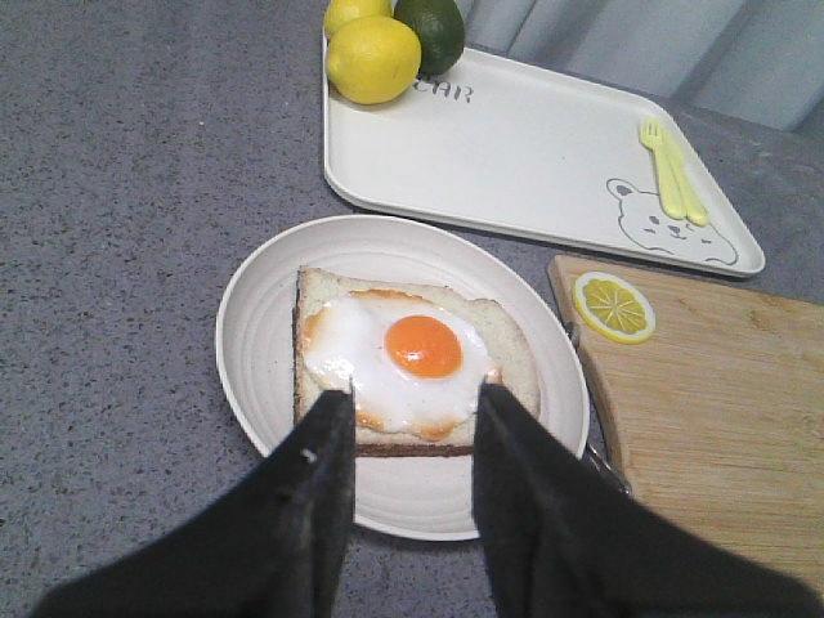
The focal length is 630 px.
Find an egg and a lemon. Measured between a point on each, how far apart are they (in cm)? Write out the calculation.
Egg: pixel (413, 359), depth ~ 32.0 cm
Lemon: pixel (610, 303), depth ~ 41.2 cm
Difference in the image plane ~ 13.1 cm
Depth difference = 41.2 - 32.0 = 9.2 cm
Distance = sqrt(difference in the image plane**2 + depth difference**2) = sqrt(13.1**2 + 9.2**2) = 16.0 cm
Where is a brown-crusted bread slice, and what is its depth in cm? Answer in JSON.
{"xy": [318, 286], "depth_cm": 34.0}
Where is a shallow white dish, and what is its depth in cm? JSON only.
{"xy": [407, 496], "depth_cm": 29.6}
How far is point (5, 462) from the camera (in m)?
0.253
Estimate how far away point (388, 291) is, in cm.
35.0
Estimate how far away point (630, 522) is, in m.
0.074
